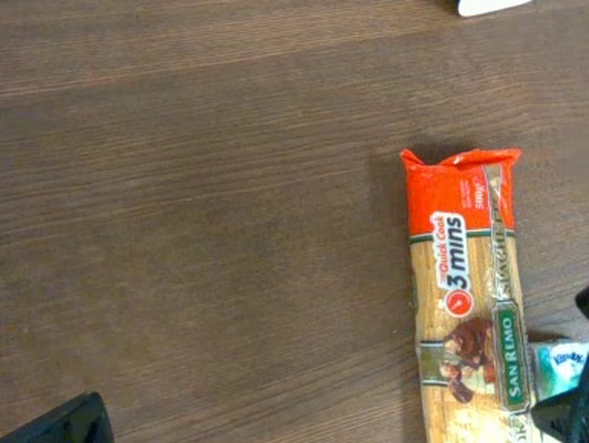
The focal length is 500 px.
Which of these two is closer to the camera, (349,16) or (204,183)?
(204,183)

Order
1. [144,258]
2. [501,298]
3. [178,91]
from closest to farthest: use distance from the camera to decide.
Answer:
[501,298], [144,258], [178,91]

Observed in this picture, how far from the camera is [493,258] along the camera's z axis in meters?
0.346

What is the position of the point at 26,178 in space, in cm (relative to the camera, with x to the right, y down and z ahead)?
(-18.7, -3.0, 37.7)

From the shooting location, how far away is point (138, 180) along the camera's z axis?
0.382 metres

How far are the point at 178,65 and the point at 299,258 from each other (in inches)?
6.90

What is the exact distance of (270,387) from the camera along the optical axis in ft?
1.177

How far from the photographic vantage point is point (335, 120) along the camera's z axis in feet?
1.315

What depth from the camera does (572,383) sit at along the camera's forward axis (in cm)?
33.9

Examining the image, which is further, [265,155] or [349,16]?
[349,16]

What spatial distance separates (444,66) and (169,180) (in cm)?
24.4

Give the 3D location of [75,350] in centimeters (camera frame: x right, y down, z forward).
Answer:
(-14.8, 8.8, 35.6)

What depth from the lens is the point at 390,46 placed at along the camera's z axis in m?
0.416

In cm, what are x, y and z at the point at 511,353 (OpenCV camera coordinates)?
(15.6, 9.4, 33.6)

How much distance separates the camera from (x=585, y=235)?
397 mm

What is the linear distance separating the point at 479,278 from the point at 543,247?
92mm

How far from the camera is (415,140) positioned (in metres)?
0.402

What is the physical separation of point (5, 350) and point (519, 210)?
39.4cm

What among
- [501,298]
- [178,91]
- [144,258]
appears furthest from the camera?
[178,91]

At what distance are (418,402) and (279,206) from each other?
0.599 feet

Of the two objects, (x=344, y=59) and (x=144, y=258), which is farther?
(x=344, y=59)

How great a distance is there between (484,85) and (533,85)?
0.047 meters

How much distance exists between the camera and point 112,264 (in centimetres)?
36.9
